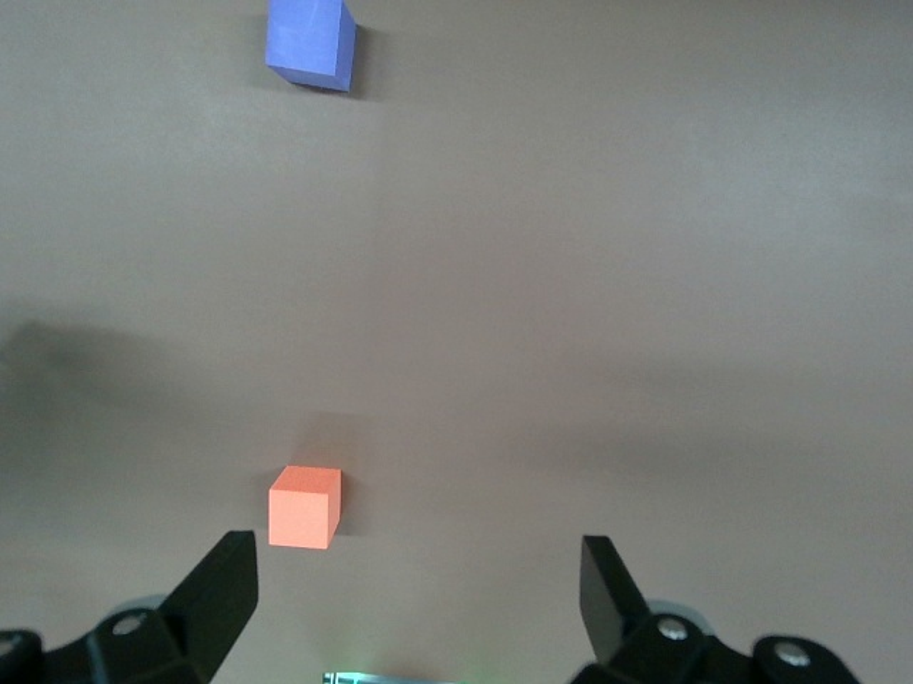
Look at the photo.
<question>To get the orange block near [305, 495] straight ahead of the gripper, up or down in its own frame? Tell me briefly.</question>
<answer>The gripper should go down.</answer>
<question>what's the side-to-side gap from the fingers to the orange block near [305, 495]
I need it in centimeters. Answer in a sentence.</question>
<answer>The side-to-side move that centers the gripper on the orange block near [305, 495] is 14.1 cm to the left.</answer>
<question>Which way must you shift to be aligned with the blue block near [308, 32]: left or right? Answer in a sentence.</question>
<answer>The lateral correction needed for the blue block near [308, 32] is to the left.</answer>
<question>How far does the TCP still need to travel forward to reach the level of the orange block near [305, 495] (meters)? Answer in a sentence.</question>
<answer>Ignoring sideways offset, the orange block near [305, 495] is ahead of the fingertips along the gripper's pointing direction by 0.381 m.</answer>
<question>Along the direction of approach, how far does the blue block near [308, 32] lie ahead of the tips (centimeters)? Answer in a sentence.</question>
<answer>Ignoring sideways offset, the blue block near [308, 32] is ahead of the fingertips along the gripper's pointing direction by 32.9 cm.</answer>
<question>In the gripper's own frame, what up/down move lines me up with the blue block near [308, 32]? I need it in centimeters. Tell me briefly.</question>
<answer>Move 28.4 cm up.</answer>
